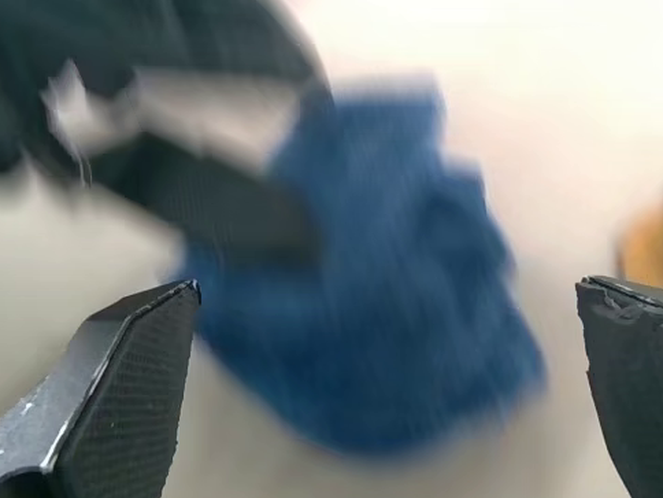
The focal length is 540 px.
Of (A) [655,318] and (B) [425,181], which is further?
(B) [425,181]

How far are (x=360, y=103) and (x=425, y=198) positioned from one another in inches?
1.65

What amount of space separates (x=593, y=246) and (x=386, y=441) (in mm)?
99

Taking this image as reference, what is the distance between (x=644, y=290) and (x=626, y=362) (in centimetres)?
1.2

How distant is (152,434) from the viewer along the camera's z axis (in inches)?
3.06

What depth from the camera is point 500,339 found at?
158 mm

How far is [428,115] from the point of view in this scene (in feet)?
0.63

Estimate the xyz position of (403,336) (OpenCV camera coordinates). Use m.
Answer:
(0.021, 0.025, 0.155)

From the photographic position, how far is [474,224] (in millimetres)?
169

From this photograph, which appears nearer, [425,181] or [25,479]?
[25,479]

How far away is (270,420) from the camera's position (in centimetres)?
14.8

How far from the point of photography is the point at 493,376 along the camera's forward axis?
0.15 m

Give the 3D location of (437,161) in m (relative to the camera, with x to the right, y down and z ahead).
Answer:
(0.035, -0.029, 0.180)

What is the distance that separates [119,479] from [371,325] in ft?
0.32

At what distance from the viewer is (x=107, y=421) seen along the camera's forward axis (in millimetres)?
65

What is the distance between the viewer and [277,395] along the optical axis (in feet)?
0.49

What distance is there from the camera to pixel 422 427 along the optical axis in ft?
0.48

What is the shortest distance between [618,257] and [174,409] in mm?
156

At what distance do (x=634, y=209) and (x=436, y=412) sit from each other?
0.11 meters

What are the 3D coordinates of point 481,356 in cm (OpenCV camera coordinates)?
(4.3, 3.1, 15.5)
